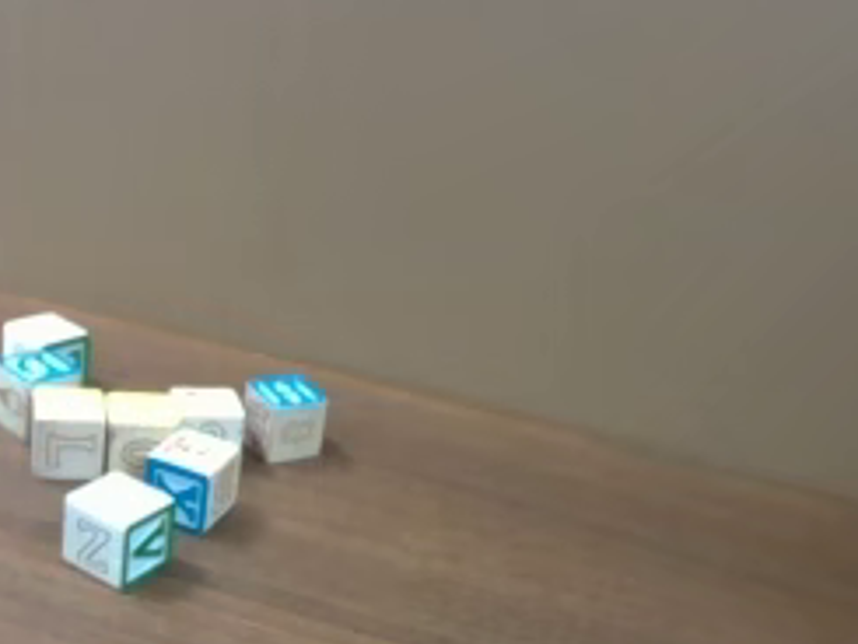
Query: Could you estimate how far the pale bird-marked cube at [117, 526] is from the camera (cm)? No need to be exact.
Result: 42
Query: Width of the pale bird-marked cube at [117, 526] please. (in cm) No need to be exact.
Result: 4
